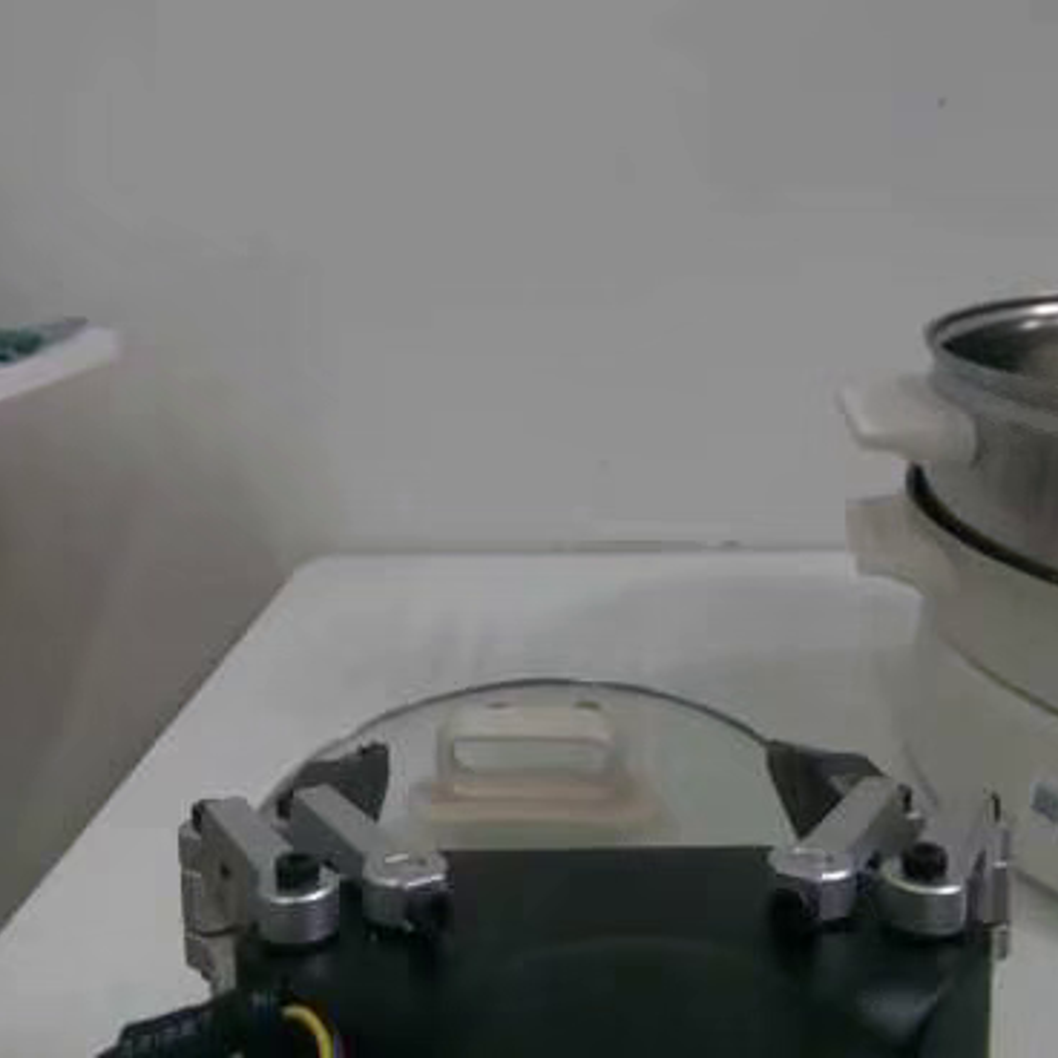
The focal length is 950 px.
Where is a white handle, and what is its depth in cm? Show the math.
Pixel: (904, 421)
Edges: (846, 421), (970, 421)
Apparent span = 970 − 846 = 124 px
Real span ≈ 4.9 cm
Depth = focal length × real span ÷ apparent span = 950 × 4.9 ÷ 124 = 37.5 cm
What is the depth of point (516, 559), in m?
0.78
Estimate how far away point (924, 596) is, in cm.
44.7
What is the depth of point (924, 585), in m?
0.42
